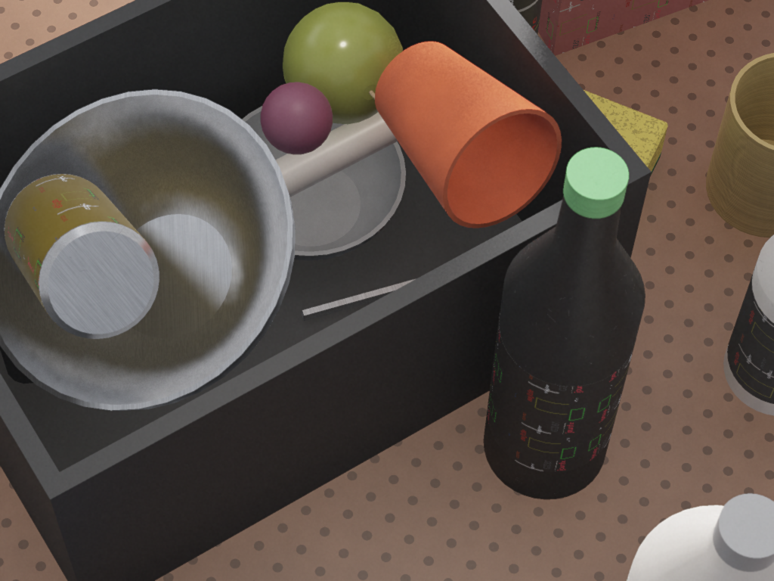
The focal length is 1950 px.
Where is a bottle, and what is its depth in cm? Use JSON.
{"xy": [565, 339], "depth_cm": 101.9}
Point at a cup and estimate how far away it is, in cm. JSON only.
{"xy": [450, 116], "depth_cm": 109.9}
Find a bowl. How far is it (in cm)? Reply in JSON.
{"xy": [194, 235], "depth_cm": 117.3}
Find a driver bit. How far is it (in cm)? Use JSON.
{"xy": [349, 302], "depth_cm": 124.2}
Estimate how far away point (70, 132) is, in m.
1.157
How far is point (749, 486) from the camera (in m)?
1.192
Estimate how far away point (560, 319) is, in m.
1.013
